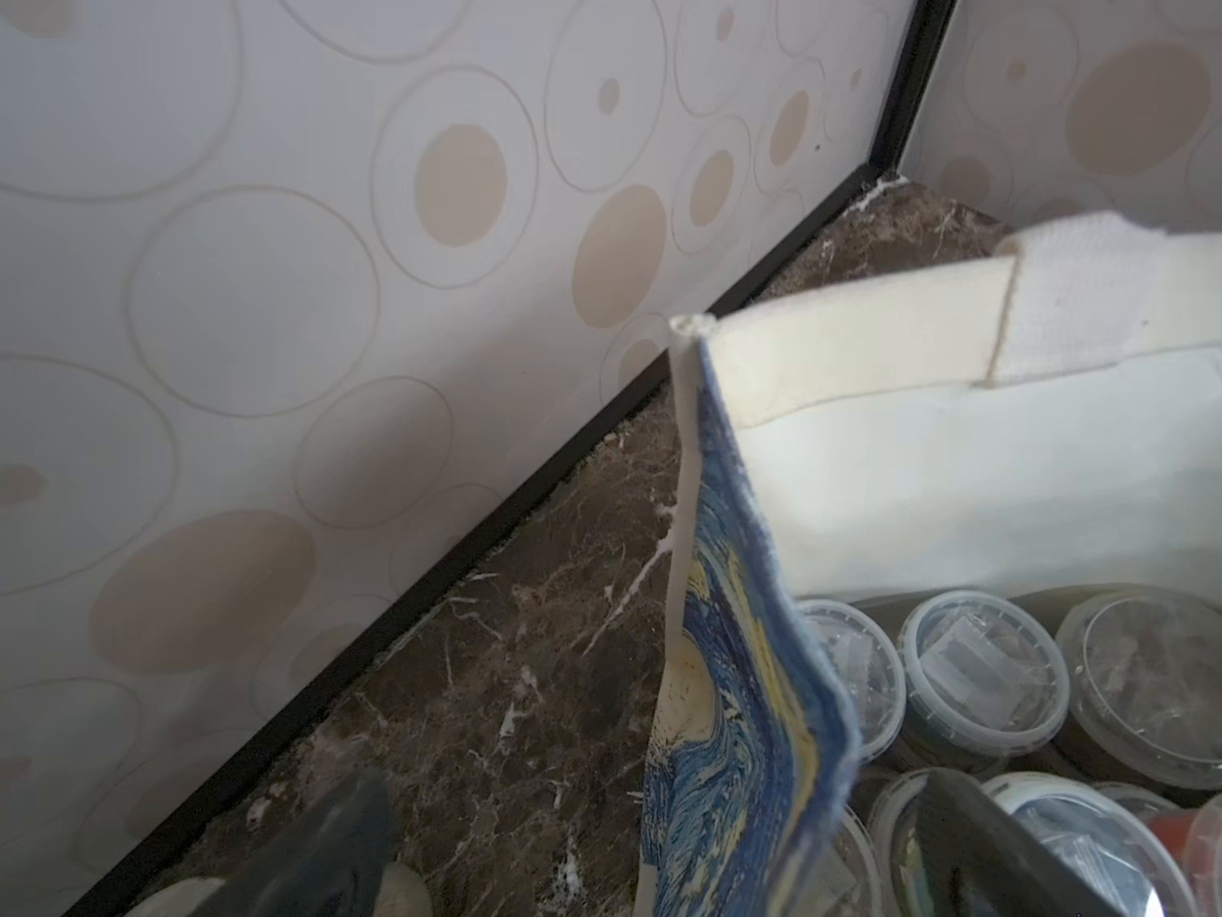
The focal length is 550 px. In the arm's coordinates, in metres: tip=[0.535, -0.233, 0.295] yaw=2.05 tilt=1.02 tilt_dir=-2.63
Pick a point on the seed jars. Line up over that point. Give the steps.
Seed jars: pixel (981, 669)
Where the gripper would land: (678, 834)
Error right in the picture ≈ 0.137 m
Error up in the picture ≈ 0.055 m
Picture right, in the arm's axes = (cos(yaw), sin(yaw)) = (cos(2.05), sin(2.05)) = (-0.461, 0.887)
Picture up, in the arm's axes = (-sin(yaw), cos(yaw)) = (-0.887, -0.461)
Move = error right * picture right + error up * picture up = 0.137 * (-0.461, 0.887) + 0.055 * (-0.887, -0.461) = (-0.112, 0.096) m
Goal = tip + move = (0.535, -0.233) + (-0.112, 0.096) = (0.423, -0.137) m
Length of the move = sqrt((-0.112)^2 + 0.096^2) = 0.148 m
Lined up before moving (within 0.02 m)? 0.148 >= 0.02, so no
